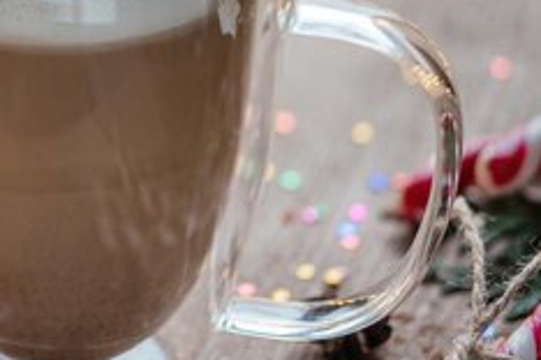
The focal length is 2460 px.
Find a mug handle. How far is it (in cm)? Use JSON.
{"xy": [440, 197], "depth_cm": 47.5}
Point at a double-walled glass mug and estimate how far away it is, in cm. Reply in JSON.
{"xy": [82, 100], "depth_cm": 45.4}
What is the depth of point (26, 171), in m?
0.462
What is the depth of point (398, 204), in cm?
55.6
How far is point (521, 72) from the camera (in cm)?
60.7
